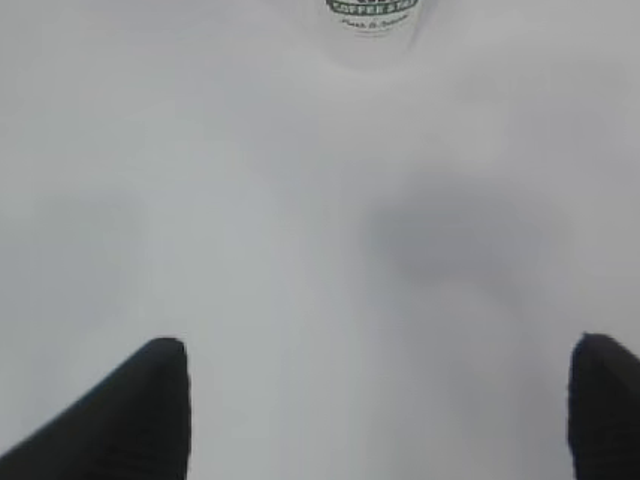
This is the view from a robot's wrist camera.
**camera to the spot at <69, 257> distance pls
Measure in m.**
0.328 m

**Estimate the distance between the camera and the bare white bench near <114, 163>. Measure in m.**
0.352 m

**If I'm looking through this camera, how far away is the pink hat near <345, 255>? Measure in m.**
not in the image

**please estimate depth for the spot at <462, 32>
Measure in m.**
0.389 m

